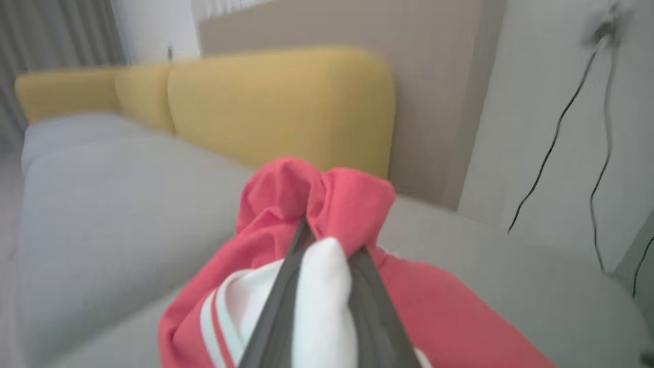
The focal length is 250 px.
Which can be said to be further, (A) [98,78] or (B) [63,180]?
(A) [98,78]

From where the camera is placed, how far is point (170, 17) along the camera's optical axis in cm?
159.9

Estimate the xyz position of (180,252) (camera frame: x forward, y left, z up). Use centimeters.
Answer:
(44.3, 26.3, -10.2)

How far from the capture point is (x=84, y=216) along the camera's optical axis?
0.502 meters

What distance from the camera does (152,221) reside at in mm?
490

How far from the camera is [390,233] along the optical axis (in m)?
0.427

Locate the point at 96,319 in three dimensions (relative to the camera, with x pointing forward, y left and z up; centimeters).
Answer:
(35.1, 33.9, -18.3)

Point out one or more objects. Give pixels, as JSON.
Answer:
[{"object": "garment", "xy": [317, 194]}]

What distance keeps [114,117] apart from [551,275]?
2.219 metres

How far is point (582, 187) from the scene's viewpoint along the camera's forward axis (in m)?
0.673

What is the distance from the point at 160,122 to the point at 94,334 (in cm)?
133.5

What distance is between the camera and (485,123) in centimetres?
80.3

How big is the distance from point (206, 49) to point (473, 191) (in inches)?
62.72

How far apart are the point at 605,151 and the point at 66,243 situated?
1.225 metres

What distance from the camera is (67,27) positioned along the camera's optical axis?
2215mm

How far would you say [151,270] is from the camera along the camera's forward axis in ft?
1.343

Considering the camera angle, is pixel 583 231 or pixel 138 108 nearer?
pixel 583 231
